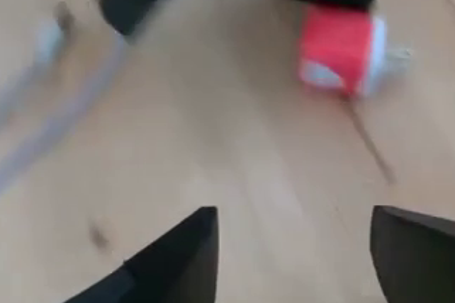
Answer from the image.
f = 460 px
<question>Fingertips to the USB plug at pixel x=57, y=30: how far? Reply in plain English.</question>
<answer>From the end effector fingertips to the USB plug at pixel x=57, y=30 it is 205 mm.</answer>
